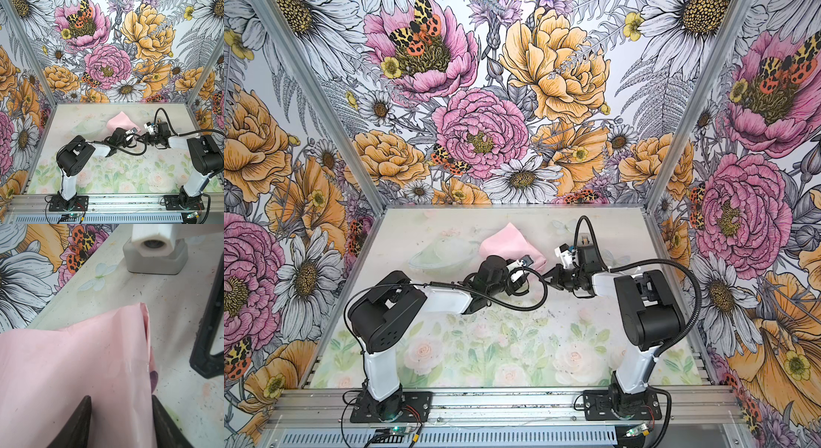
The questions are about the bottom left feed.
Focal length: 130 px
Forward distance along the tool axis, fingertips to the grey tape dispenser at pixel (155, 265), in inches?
Around 7.9 in to go.
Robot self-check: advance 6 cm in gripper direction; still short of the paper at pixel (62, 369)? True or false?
false
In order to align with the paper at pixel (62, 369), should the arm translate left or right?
Pretty sure it's left.
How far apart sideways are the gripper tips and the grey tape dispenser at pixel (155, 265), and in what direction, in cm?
Should be 6.9 cm to the right.
